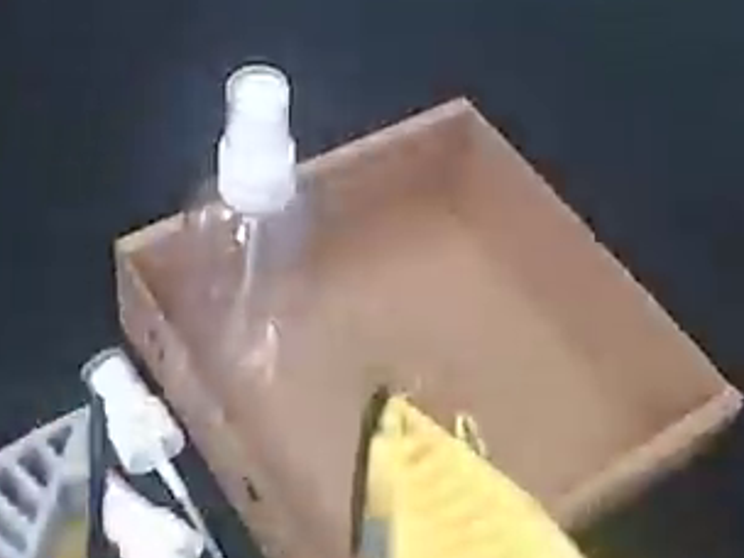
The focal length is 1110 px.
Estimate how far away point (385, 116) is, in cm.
50.3
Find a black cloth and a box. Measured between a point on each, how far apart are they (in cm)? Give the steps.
Black cloth: at (735, 33), depth ≈ 54.4 cm
Box: at (463, 292), depth ≈ 45.5 cm
Gap in the image plane ≈ 19.4 cm
Depth gap = 54.4 - 45.5 = 8.9 cm
Distance = √(gap in the image plane² + depth gap²) = √(19.4² + 8.9²) = 21.3 cm
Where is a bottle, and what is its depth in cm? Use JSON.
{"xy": [245, 228], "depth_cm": 36.9}
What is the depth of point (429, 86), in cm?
51.5
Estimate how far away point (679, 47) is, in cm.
53.7
